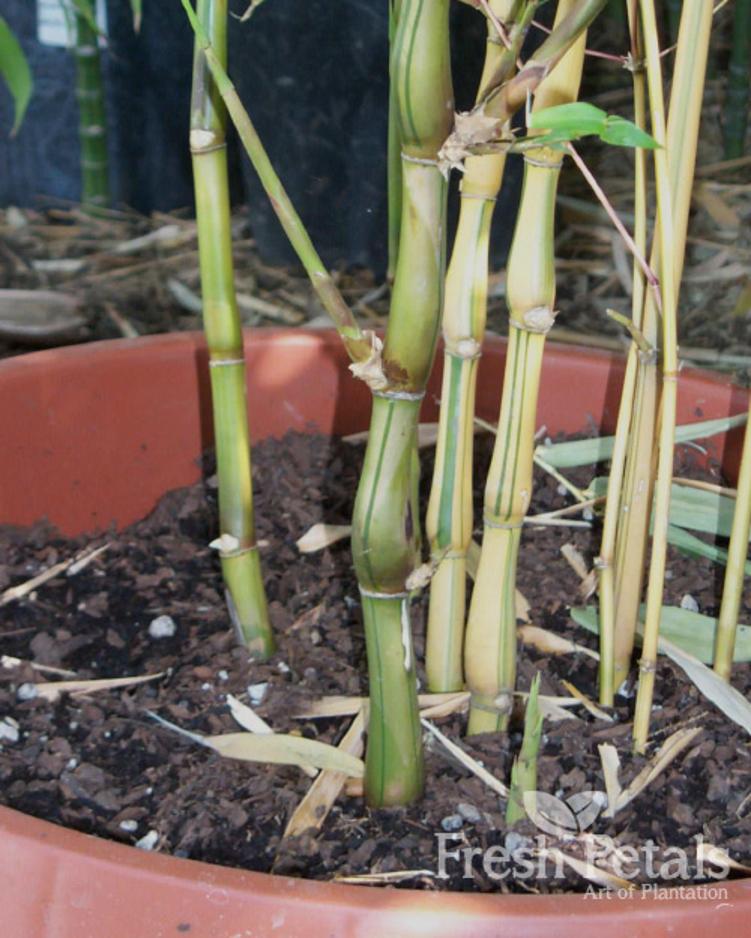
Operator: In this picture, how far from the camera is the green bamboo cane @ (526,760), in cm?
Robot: Close to 95.4 cm.
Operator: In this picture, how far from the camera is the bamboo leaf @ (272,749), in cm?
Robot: Close to 107.9 cm.
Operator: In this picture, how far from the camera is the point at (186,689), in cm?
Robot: Close to 117.5 cm.
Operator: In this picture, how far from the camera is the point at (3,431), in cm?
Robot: Close to 133.1 cm.
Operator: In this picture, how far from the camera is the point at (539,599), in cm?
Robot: Close to 129.0 cm.
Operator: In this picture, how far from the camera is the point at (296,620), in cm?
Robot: Close to 126.8 cm.
